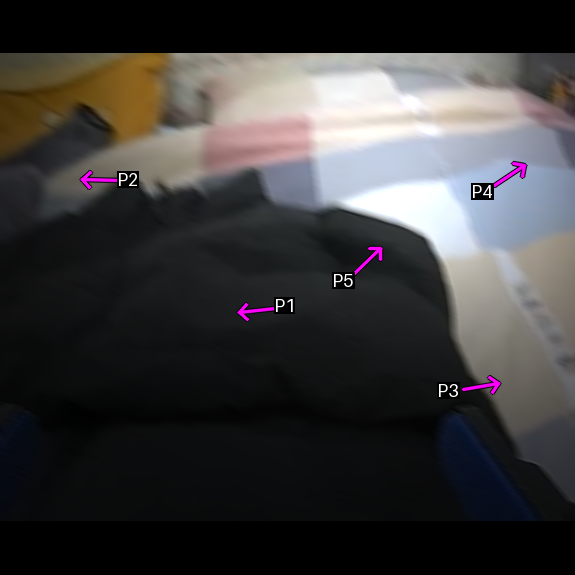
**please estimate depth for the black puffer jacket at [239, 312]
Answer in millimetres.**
308

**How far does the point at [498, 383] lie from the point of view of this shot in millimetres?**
353

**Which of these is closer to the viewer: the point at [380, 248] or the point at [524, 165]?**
point at [380, 248]

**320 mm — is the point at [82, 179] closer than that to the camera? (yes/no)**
No

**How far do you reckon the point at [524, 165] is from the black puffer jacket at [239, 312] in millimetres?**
540

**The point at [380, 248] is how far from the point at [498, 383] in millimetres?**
144

